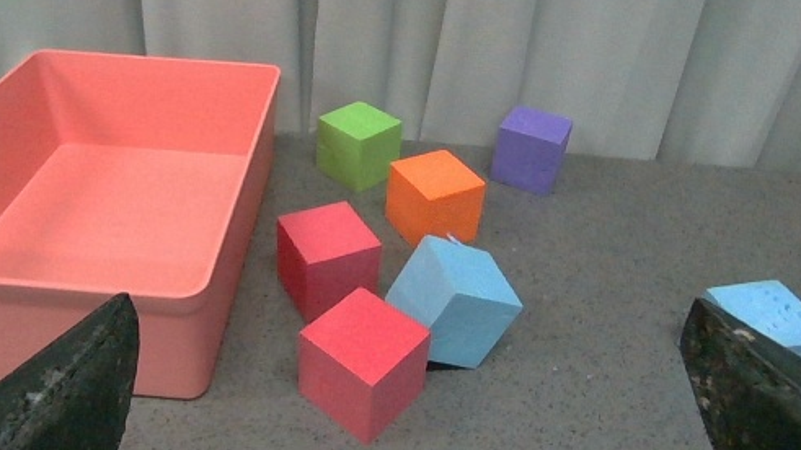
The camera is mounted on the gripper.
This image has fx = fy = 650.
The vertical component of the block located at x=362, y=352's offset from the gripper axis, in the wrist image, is 8.2 inches down.
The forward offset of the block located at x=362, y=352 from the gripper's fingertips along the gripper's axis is 8.4 inches.
